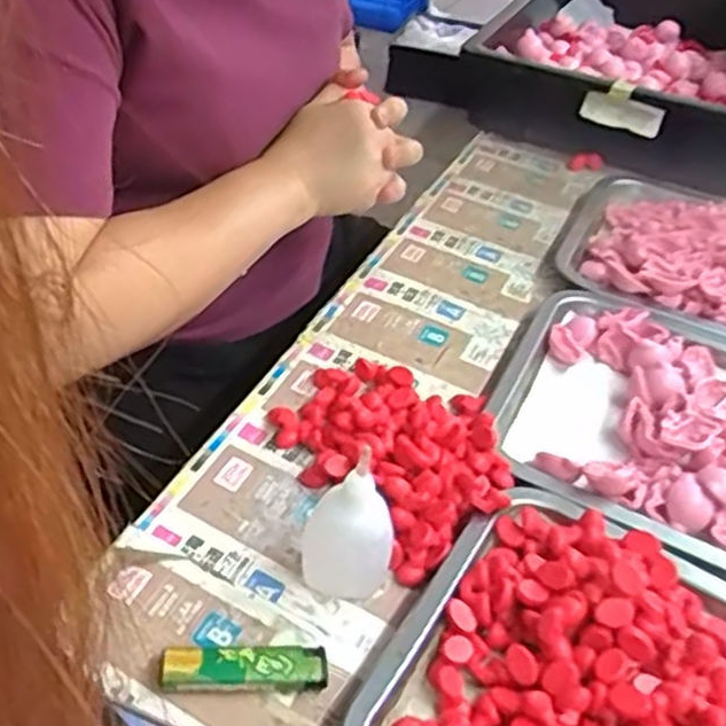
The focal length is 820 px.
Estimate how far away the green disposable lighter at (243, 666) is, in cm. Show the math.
Endpoints: (158, 668), (328, 668)
Real size ≈ 8.1 cm
Size in pixels = 328 − 158 = 170 px
Distance from the camera = focal length × real size / size in pixels = 820 × 8.1 / 170 = 39.1 cm
